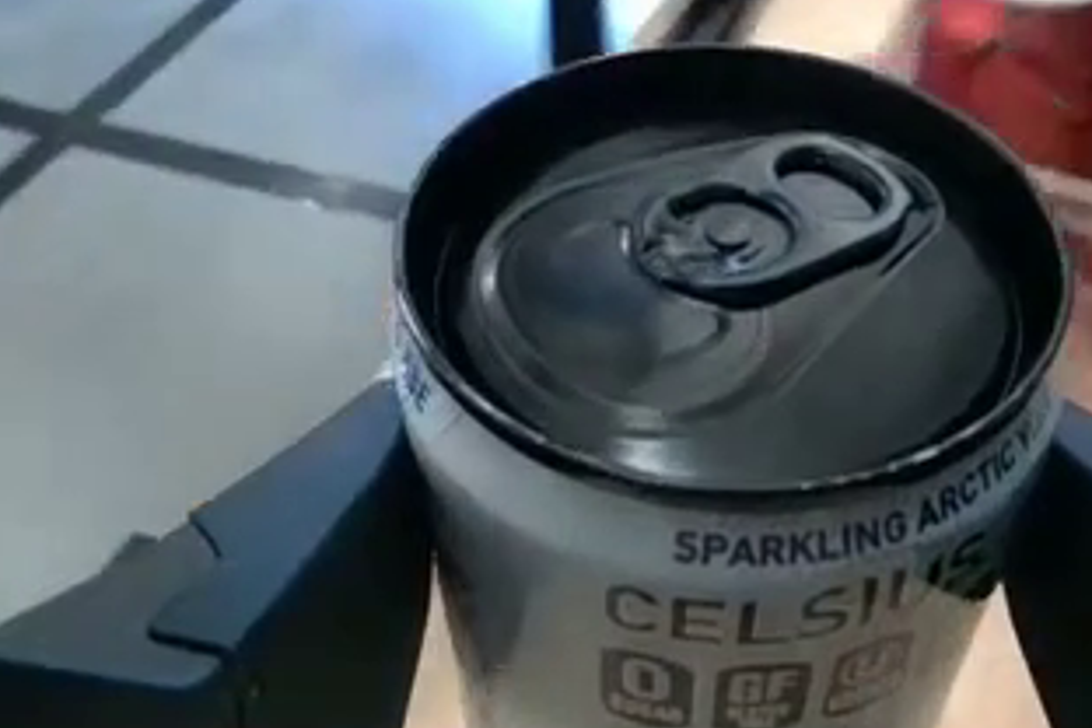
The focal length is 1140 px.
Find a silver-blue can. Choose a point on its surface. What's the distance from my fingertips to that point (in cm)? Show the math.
Where the fingertips would meet: pixel (722, 444), depth ≈ 11.0 cm
Silver-blue can: pixel (719, 477), depth ≈ 7.9 cm
Ahead = object depth − fingertip depth = 7.9 − 11.0 = -3.1 cm
Right of the fingertips ≈ -0.3 cm
Down from the fingertips ≈ -0.3 cm
Total distance = √(ahead² + right² + down²) = √((-3.1)² + (-0.3)² + (-0.3)²) = 3.1 cm
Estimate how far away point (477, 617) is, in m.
0.10
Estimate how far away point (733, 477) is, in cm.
7.9
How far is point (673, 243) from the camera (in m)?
0.09
